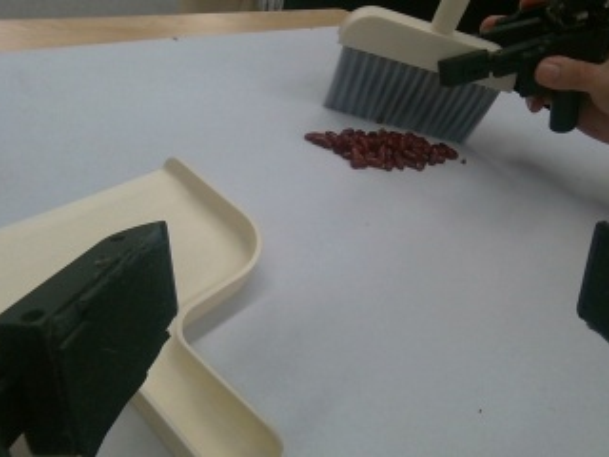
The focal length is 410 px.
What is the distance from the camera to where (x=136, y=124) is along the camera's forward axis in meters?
0.304

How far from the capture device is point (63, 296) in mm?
62

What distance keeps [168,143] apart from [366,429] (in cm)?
22.4

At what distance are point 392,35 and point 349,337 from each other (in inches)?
9.73

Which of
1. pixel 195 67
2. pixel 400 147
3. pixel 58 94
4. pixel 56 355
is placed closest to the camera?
pixel 56 355

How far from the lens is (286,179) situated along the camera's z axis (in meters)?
0.299

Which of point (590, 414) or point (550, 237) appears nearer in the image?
point (590, 414)

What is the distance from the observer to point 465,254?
0.943 feet

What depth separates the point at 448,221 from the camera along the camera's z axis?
0.309m

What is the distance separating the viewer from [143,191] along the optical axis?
25.1 centimetres

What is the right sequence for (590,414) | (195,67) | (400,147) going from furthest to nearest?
1. (195,67)
2. (400,147)
3. (590,414)

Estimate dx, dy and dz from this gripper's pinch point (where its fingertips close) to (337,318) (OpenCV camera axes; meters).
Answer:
(0.001, 0.047, 0.112)

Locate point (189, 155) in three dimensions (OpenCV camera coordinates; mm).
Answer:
(-79, -51, 293)

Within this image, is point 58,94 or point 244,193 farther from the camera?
point 58,94

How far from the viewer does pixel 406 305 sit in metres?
0.240

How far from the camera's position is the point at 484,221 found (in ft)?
1.053

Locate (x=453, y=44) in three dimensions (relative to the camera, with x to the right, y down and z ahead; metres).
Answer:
(0.122, -0.150, 0.328)

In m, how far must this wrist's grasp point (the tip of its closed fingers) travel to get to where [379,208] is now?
0.195

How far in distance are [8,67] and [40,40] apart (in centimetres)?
8.8

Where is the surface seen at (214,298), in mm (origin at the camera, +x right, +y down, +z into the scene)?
(-42, 32, 197)

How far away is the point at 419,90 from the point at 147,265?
344mm

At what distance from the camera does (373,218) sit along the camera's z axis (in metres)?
0.292

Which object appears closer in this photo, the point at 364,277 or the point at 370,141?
the point at 364,277

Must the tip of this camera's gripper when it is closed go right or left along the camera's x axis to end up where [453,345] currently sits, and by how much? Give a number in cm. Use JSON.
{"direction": "right", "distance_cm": 6.7}

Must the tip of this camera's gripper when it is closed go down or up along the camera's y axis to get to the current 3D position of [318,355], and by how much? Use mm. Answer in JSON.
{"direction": "down", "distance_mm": 61}

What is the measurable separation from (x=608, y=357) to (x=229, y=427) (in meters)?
0.237

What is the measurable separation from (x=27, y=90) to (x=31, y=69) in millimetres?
30
